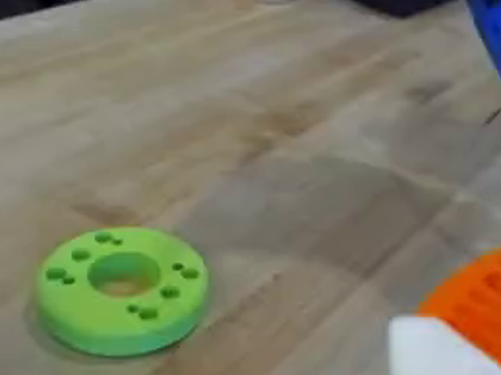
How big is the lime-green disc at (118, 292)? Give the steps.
True span ≈ 8.6 cm
Edge pixels: (37, 292), (207, 292)
Span in pixels = 207 - 37 = 170 px
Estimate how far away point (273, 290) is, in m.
0.418
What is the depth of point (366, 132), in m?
0.595
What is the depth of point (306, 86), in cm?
64.9
